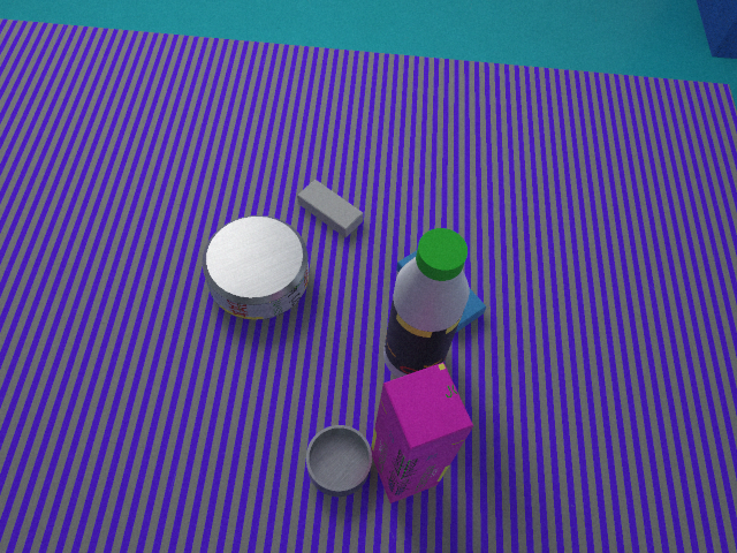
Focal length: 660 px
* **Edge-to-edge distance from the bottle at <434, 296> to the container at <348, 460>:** 59 millimetres
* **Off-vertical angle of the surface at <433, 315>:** 19 deg
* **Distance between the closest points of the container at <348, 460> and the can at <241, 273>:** 107 millimetres
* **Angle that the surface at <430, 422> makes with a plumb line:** 90 deg
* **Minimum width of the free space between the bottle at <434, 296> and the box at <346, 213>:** 99 millimetres
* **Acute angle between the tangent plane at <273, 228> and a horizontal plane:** 0 deg
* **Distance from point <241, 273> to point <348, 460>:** 167 millimetres
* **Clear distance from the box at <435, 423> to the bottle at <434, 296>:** 41 millimetres
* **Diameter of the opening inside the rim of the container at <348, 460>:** 43 millimetres
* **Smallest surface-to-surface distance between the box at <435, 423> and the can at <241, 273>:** 133 millimetres
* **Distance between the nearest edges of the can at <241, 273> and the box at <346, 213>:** 36 millimetres
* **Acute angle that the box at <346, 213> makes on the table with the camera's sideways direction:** 39 deg
